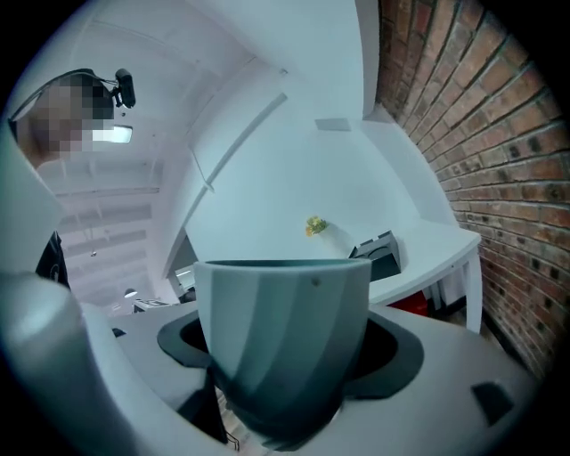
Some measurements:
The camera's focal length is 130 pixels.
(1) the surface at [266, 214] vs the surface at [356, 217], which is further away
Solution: surface at [266, 214]
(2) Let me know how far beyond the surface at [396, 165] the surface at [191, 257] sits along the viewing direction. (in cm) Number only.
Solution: 189.0
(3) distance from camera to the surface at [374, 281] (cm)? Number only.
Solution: 40.4
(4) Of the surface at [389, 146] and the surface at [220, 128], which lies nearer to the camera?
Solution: surface at [389, 146]
